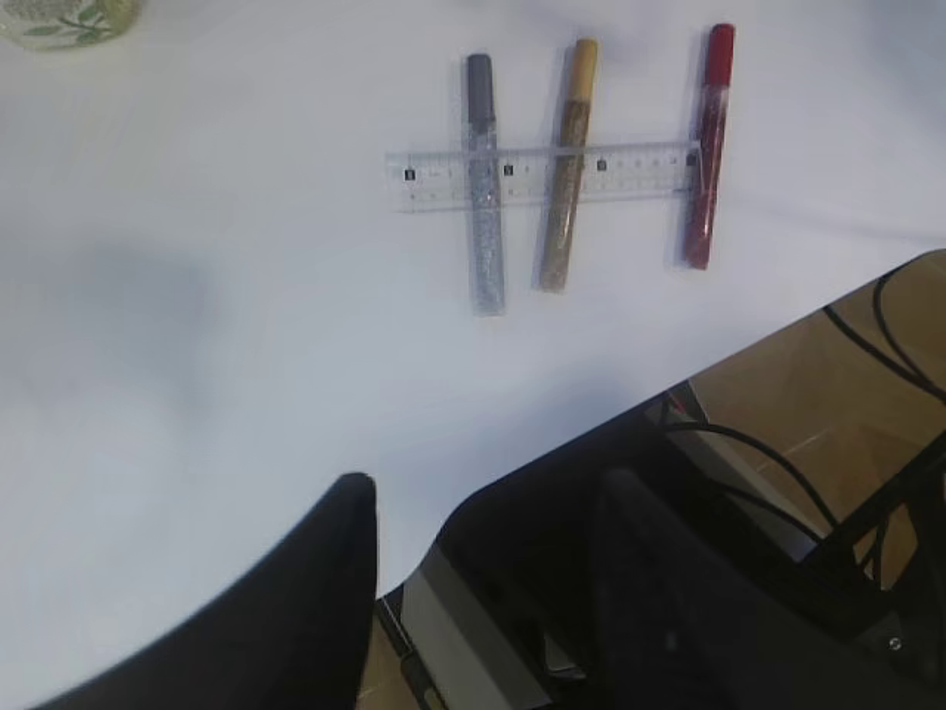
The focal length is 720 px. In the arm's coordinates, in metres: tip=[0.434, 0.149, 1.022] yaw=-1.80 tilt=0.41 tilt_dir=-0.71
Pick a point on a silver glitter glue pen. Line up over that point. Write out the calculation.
Silver glitter glue pen: at (488, 272)
Spot straight below the gripper: (381, 389)
Error right in the picture ≈ 0.052 m
Error up in the picture ≈ 0.059 m
Picture right, in the arm's axes = (cos(yaw), sin(yaw)) = (cos(-1.80), sin(-1.80)) = (-0.227, -0.974)
Picture up, in the arm's axes = (-sin(yaw), cos(yaw)) = (0.974, -0.227)
Move = error right · picture right + error up · picture up = 0.052 · (-0.227, -0.974) + 0.059 · (0.974, -0.227) = (0.046, -0.064) m
Target = tip + move = (0.434, 0.149) + (0.046, -0.064) = (0.480, 0.085) m
Distance to move = √(0.046² + (-0.064)²) = 0.079 m
Already lined up (within 0.02 m)? 0.079 ≥ 0.02, so no
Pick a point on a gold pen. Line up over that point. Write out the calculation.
Gold pen: at (577, 111)
Spot straight below the gripper: (381, 389)
Error right in the picture ≈ 0.097 m
Error up in the picture ≈ 0.143 m
Picture right, in the arm's axes = (cos(yaw), sin(yaw)) = (cos(-1.80), sin(-1.80)) = (-0.227, -0.974)
Picture up, in the arm's axes = (-sin(yaw), cos(yaw)) = (0.974, -0.227)
Move = error right · picture right + error up · picture up = 0.097 · (-0.227, -0.974) + 0.143 · (0.974, -0.227) = (0.117, -0.127) m
Target = tip + move = (0.434, 0.149) + (0.117, -0.127) = (0.551, 0.022) m
Distance to move = √(0.117² + (-0.127)²) = 0.173 m
Already lined up (within 0.02 m)? 0.173 ≥ 0.02, so no
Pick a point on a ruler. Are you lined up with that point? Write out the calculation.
Ruler: at (631, 170)
Spot straight below the gripper: (381, 389)
Error right in the picture ≈ 0.132 m
Error up in the picture ≈ 0.117 m
Picture right, in the arm's axes = (cos(yaw), sin(yaw)) = (cos(-1.80), sin(-1.80)) = (-0.227, -0.974)
Picture up, in the arm's axes = (-sin(yaw), cos(yaw)) = (0.974, -0.227)
Move = error right · picture right + error up · picture up = 0.132 · (-0.227, -0.974) + 0.117 · (0.974, -0.227) = (0.084, -0.155) m
Target = tip + move = (0.434, 0.149) + (0.084, -0.155) = (0.518, -0.006) m
Distance to move = √(0.084² + (-0.155)²) = 0.176 m
Lined up (within 0.02 m)? 0.176 ≥ 0.02, so no
